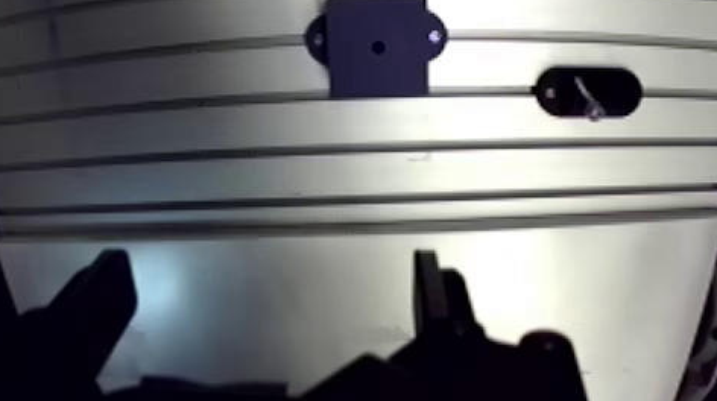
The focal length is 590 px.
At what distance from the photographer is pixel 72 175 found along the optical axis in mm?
534

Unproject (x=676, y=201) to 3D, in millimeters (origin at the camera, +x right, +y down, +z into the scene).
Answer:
(331, 1, 542)

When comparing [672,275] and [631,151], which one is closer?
[631,151]

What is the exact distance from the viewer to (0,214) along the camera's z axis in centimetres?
55.4

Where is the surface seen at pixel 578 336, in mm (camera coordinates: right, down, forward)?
(239, 149, 592)

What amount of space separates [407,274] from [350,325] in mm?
85

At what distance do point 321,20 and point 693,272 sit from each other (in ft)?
1.53

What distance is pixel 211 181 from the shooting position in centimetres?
53.6

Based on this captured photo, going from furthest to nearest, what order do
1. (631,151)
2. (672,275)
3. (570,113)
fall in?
(672,275) > (631,151) > (570,113)

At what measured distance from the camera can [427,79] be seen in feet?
1.40

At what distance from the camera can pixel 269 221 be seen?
1.811ft

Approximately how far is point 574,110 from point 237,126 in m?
0.30

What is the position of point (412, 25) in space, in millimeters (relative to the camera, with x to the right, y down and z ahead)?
(39, -128, 411)

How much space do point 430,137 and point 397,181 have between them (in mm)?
51

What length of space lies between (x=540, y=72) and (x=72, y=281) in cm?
44.2

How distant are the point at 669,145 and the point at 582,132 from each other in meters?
0.10

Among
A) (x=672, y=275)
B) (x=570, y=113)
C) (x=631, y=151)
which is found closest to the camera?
(x=570, y=113)

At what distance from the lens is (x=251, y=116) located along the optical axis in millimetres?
510

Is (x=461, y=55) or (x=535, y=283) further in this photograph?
(x=535, y=283)

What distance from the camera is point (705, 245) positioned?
54.6cm

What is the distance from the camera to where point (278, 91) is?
1.658 feet

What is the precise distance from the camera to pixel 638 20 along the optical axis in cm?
46.9

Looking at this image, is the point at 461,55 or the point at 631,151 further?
the point at 631,151
